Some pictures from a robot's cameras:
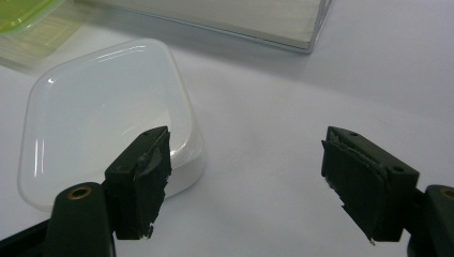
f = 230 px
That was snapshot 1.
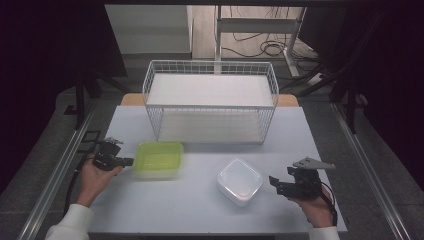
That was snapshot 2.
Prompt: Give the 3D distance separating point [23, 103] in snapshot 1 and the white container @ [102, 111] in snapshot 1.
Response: 17.8 centimetres

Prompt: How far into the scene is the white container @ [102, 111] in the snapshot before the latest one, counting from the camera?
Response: 15.8 centimetres

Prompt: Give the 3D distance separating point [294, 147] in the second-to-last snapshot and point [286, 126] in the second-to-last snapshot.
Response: 2.2 centimetres

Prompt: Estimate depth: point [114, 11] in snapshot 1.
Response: 33.7 centimetres

